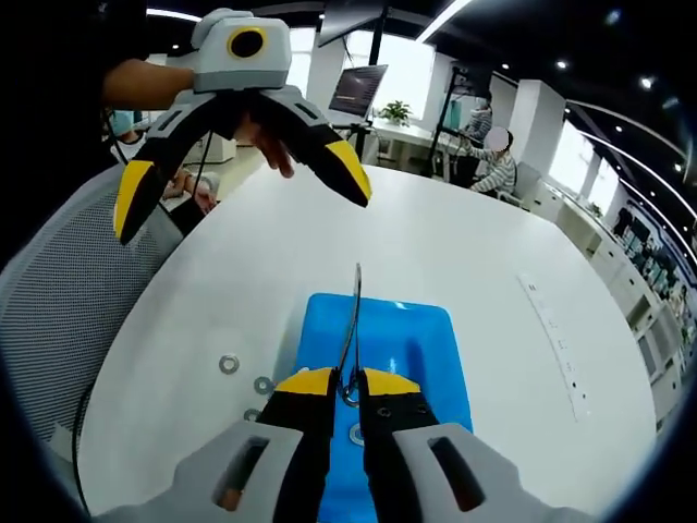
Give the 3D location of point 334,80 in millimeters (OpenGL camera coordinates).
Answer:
(-266, 3183, -2975)

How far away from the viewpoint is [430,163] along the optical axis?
185.4 cm

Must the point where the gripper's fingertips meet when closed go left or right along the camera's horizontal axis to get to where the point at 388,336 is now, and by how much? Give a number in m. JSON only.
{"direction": "right", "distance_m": 0.032}

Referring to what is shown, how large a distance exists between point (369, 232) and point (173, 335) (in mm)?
312

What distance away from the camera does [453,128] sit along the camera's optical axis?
4.622ft

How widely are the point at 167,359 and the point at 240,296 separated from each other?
4.30 inches

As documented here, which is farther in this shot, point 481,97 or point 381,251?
point 481,97

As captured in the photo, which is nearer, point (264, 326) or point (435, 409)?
point (435, 409)

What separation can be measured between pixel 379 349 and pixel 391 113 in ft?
10.05

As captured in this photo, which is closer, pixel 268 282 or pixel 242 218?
pixel 268 282

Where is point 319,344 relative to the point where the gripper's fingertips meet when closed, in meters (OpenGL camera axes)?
(-0.033, -0.011, -0.079)

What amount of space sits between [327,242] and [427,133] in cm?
268.1

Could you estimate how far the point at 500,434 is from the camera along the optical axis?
143mm

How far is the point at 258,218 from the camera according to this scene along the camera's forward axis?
0.35 m

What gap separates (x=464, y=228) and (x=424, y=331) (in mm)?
337

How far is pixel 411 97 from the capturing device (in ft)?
10.12

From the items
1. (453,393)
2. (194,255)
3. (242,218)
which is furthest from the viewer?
(242,218)

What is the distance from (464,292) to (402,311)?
15.2cm

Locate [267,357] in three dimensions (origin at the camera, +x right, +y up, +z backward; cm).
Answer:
(-7.5, -8.2, -18.7)

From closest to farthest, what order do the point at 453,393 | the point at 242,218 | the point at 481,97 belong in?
the point at 453,393, the point at 242,218, the point at 481,97

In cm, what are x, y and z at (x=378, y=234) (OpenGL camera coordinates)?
(4.5, 5.1, -36.8)

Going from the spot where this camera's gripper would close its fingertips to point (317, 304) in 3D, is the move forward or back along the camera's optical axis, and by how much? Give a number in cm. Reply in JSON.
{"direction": "forward", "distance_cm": 5.7}

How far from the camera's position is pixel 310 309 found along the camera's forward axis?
0.577 ft

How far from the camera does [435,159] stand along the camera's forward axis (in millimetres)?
2039

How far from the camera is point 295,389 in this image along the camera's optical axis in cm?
8.2

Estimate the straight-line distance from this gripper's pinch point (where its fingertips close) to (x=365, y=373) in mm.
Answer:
22

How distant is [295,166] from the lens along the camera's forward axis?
584 millimetres
